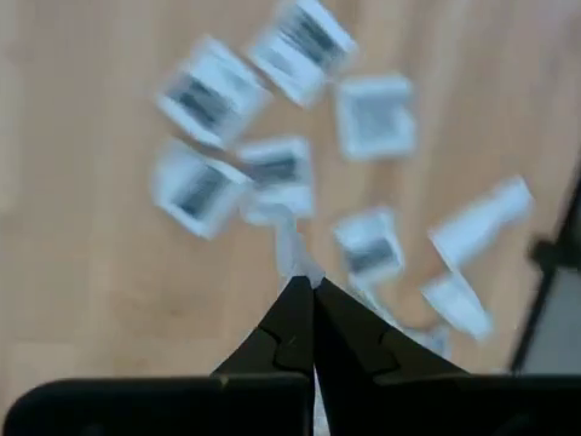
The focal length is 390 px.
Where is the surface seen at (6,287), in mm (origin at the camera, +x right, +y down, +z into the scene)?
(-185, 46, 244)

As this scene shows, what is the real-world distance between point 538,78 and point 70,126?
13.03 inches

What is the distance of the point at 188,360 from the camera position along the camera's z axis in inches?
11.41

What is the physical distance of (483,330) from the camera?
352mm

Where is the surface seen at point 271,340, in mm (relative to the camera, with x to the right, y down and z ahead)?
(-3, 22, 69)

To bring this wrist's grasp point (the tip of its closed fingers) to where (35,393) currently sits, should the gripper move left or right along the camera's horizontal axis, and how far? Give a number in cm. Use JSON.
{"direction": "left", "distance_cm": 2.8}

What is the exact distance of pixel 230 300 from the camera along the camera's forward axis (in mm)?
285

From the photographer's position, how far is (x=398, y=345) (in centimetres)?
6.7

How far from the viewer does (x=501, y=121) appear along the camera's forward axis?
304 millimetres

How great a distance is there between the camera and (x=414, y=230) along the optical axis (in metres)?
0.309

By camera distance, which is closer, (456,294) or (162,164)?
(162,164)

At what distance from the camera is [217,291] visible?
11.02 inches

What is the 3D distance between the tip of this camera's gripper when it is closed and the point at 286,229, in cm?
17.1

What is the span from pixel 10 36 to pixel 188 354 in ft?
0.761

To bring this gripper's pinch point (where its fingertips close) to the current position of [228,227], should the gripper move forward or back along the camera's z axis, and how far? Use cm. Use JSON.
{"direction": "forward", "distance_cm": 16.0}

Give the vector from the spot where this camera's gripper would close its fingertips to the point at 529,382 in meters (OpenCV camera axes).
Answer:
(0.017, -0.006, -0.074)

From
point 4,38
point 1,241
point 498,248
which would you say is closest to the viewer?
point 4,38

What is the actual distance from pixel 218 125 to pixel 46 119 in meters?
0.102

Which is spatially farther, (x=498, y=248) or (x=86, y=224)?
(x=498, y=248)

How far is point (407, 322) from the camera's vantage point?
1.079 ft

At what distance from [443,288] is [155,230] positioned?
0.234 m

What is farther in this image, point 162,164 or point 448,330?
point 448,330

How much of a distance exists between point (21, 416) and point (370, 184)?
0.272 metres

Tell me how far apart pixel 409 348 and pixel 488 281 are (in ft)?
1.024

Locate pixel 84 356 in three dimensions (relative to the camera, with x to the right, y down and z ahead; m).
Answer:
(-0.147, 0.099, 0.269)

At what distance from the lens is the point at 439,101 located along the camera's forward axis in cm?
28.7

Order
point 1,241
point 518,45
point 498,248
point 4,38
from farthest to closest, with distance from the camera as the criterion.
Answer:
1. point 498,248
2. point 518,45
3. point 1,241
4. point 4,38
